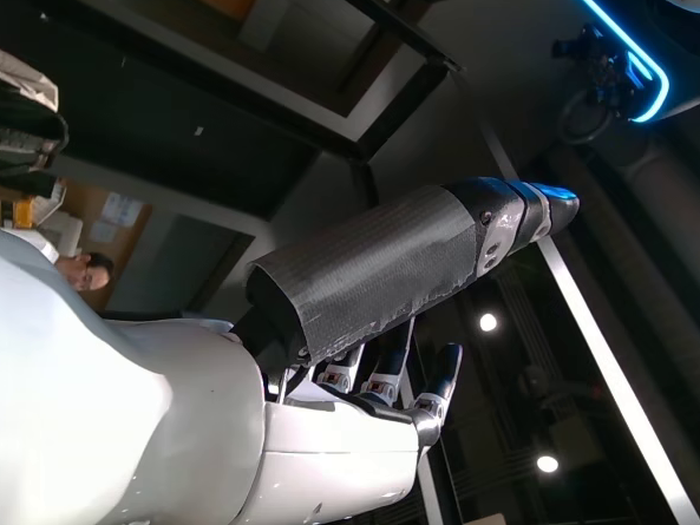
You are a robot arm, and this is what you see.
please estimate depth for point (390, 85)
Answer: 3.04m
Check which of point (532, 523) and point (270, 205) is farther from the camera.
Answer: point (270, 205)
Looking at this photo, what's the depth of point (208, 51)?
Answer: 2.73m
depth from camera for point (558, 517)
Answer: 2.87m
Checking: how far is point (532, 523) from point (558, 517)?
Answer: 0.20m
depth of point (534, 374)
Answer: 3.00m
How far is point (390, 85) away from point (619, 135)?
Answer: 1.56m
